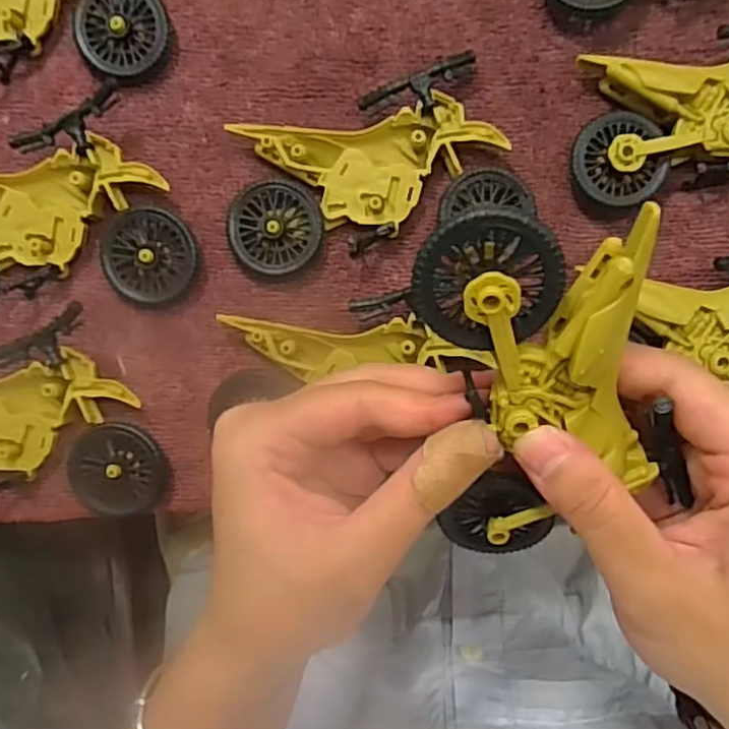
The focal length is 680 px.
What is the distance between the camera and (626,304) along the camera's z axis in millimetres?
166

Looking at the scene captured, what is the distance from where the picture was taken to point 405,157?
27.9cm

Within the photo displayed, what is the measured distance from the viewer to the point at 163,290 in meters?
0.278

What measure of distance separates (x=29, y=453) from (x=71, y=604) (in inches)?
10.98

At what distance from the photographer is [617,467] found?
0.194m

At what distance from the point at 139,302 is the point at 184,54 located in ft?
0.328

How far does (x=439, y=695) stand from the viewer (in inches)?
12.07

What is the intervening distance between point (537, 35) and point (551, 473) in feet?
0.612

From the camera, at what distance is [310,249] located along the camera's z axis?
10.83 inches

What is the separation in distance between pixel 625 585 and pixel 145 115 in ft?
0.818

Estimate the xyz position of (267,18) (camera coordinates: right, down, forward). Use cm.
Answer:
(-3.7, -13.6, 28.7)

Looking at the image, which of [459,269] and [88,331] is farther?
[88,331]

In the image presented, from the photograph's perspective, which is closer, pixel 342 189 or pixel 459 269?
pixel 459 269

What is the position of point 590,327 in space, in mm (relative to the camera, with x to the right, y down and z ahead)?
(57, -8, 168)

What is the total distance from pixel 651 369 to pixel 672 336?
7.9 centimetres

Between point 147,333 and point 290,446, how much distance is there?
0.113m

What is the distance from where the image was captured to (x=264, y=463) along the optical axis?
0.649 ft

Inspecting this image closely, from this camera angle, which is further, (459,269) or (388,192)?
(388,192)

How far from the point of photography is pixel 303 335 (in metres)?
0.272

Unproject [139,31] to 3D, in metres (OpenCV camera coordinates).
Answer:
(-0.085, -0.127, 0.281)

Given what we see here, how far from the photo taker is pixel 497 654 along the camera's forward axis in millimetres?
325
